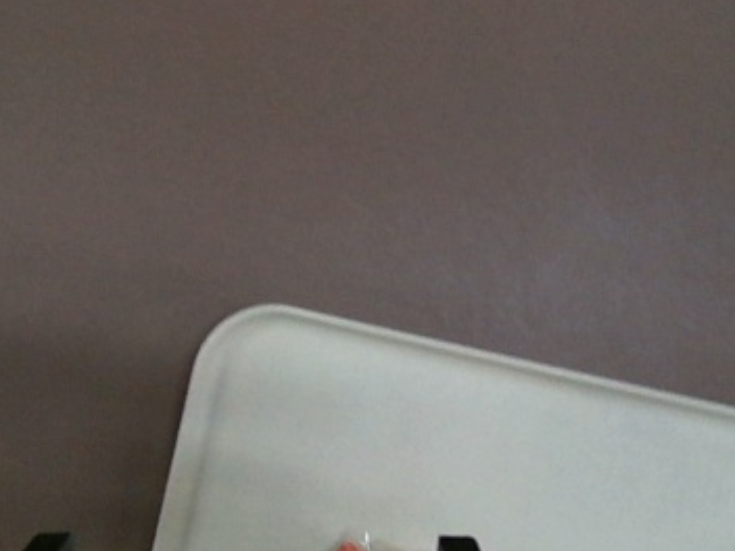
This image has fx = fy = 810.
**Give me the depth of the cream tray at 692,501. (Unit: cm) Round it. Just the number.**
34

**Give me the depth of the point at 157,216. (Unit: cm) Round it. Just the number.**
35

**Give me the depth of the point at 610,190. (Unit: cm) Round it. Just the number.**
35

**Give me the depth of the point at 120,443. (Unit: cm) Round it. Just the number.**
34

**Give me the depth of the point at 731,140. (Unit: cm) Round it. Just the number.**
35

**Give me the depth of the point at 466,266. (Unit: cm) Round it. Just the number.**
35

